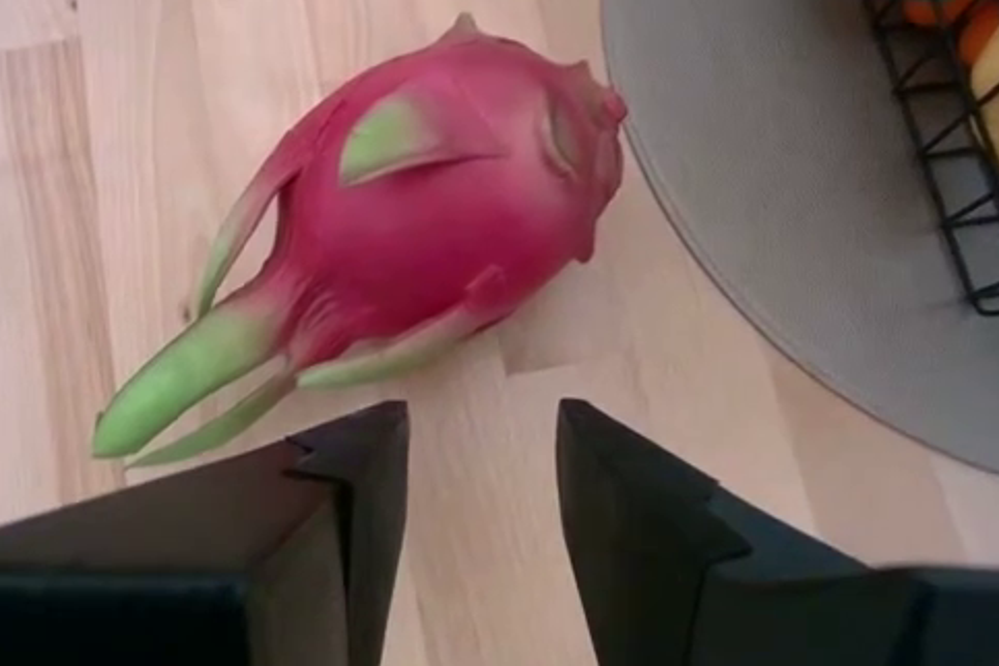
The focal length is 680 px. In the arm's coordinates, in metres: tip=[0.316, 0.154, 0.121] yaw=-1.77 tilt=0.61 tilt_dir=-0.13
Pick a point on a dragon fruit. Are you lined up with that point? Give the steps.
Dragon fruit: at (439, 180)
Where the gripper would land if lowered vertically: (460, 476)
Offset right in the image ~ -0.006 m
Offset up in the image ~ 0.067 m
Image right, in the arm's axes = (cos(yaw), sin(yaw)) = (cos(-1.77), sin(-1.77)) = (-0.198, -0.980)
Image up, in the arm's axes = (-sin(yaw), cos(yaw)) = (0.980, -0.198)
Move = offset right * image right + offset up * image up = -0.006 * (-0.198, -0.980) + 0.067 * (0.980, -0.198) = (0.067, -0.007) m
Target = tip + move = (0.316, 0.154) + (0.067, -0.007) = (0.383, 0.147) m
Length of the move = sqrt(0.067**2 + (-0.007)**2) = 0.067 m
Lined up (within 0.02 m)? 0.067 >= 0.02, so no
